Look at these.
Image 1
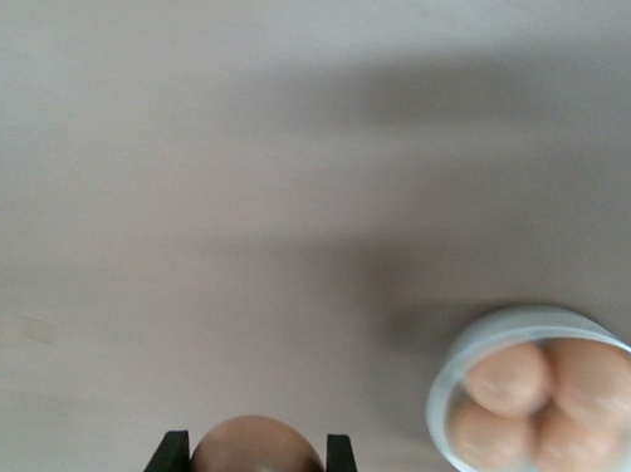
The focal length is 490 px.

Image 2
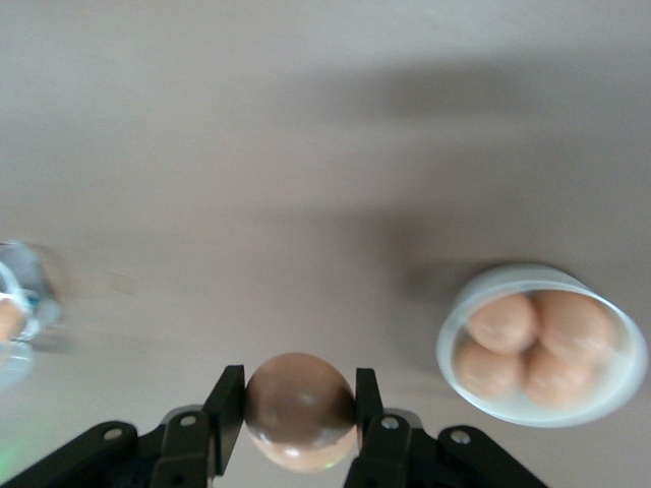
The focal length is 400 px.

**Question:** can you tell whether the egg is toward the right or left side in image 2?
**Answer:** Right.

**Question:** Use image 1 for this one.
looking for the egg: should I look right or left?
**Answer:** Right.

